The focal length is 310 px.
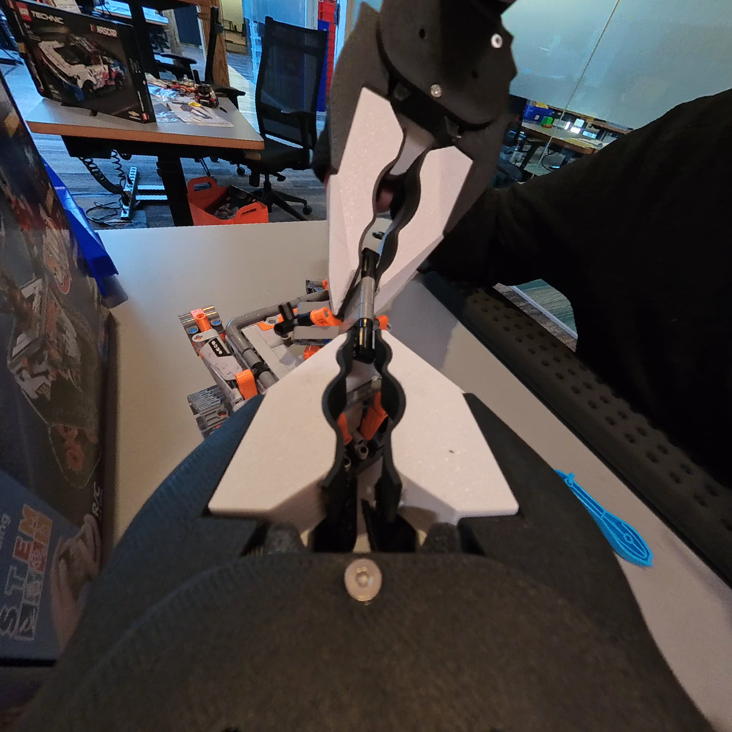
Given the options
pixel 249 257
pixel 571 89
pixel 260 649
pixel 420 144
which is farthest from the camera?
pixel 571 89

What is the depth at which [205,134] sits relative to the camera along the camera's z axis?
3.979 ft

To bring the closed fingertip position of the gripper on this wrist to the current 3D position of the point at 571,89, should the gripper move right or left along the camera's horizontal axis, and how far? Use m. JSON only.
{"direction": "right", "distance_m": 1.109}

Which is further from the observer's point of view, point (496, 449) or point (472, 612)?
point (496, 449)

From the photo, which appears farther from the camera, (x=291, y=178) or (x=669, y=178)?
(x=291, y=178)

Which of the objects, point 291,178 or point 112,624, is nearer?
point 112,624

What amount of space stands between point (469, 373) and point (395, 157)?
10.41 inches

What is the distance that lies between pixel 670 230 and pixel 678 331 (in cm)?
9.4

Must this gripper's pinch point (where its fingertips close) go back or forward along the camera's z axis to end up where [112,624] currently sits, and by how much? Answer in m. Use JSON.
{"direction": "back", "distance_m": 0.104}

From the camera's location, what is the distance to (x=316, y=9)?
3.616m

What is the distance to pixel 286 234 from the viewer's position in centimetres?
52.9

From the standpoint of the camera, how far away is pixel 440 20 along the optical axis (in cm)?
14.1

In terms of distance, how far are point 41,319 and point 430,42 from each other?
0.251 m

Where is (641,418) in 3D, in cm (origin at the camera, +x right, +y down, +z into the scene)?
(29.0, 5.5, 32.3)

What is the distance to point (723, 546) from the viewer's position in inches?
9.61

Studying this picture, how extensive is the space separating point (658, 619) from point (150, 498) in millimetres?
332

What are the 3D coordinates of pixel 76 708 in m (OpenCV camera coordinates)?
(-0.035, 0.042, 0.038)

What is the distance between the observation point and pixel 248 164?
176.4 cm

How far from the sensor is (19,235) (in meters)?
0.175

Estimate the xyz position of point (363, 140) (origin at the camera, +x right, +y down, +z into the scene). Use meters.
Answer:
(-0.001, -0.104, 0.142)

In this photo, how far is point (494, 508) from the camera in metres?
0.064

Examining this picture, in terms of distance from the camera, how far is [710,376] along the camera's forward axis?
272mm

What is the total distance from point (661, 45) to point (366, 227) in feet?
7.237

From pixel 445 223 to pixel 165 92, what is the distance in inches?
74.03

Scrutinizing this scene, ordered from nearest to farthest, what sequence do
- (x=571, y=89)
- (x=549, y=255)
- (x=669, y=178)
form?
(x=669, y=178), (x=549, y=255), (x=571, y=89)

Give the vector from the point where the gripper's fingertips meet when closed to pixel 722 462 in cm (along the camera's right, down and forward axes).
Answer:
(32.8, 10.4, 13.1)

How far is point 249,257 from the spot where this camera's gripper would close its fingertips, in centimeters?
38.3
